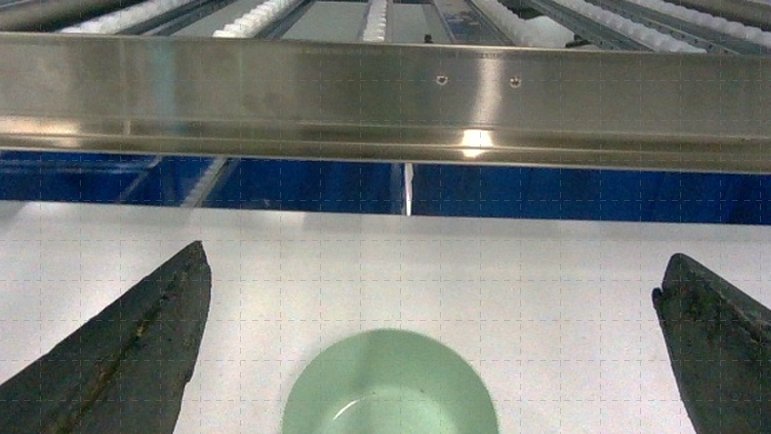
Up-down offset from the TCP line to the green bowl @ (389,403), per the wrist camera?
Down 10.1 inches.
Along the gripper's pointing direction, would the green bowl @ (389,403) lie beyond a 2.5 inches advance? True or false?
True.
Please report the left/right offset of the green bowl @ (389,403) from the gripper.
Left 0.4 inches.
